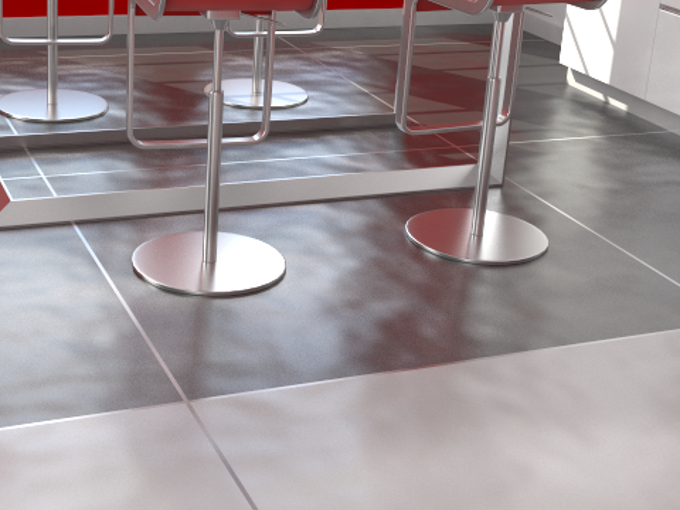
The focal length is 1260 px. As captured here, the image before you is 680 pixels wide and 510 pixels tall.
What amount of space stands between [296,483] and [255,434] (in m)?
0.19

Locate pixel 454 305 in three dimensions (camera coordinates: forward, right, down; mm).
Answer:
(3283, 294, 129)

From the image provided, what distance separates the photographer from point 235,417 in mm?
2672

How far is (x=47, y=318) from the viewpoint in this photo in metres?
3.03

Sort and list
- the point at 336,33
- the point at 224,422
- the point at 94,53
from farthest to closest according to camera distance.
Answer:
the point at 336,33, the point at 94,53, the point at 224,422

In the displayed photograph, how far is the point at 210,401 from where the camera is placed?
2726 millimetres

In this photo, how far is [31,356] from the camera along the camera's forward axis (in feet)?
9.35

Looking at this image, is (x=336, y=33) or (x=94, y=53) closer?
(x=94, y=53)

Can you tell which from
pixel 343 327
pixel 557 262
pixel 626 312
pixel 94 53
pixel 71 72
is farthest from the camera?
pixel 94 53

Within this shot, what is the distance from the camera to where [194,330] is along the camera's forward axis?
3031 millimetres

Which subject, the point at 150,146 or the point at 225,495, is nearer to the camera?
the point at 225,495

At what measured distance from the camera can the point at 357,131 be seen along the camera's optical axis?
15.3ft

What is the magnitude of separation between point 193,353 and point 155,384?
0.17 m

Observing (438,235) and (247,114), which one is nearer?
(438,235)

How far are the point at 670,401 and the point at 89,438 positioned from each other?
1.30 metres

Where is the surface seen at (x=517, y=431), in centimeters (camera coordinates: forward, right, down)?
(271, 38, 37)

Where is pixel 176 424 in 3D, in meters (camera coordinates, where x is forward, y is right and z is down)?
(2.63, -0.34, 0.35)

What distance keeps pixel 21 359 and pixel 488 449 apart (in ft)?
3.46

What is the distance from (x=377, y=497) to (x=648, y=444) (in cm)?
64

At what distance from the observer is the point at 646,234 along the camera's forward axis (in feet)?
12.7

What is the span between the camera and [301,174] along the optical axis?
415 cm

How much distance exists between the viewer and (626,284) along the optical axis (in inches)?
138

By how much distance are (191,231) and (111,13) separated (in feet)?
3.96
